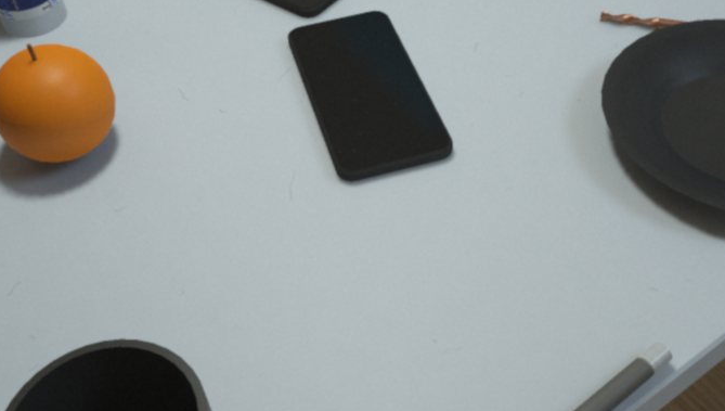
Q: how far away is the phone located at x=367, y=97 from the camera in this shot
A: The depth is 523 mm.
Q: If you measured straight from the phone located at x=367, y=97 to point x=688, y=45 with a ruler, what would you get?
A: I'd say 200 mm.
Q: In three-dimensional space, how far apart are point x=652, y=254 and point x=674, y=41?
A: Estimated: 159 mm.
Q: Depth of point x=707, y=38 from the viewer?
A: Somewhere near 531 mm.
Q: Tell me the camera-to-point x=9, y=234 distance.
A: 476 mm.
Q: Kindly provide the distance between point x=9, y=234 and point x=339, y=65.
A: Close to 218 mm.
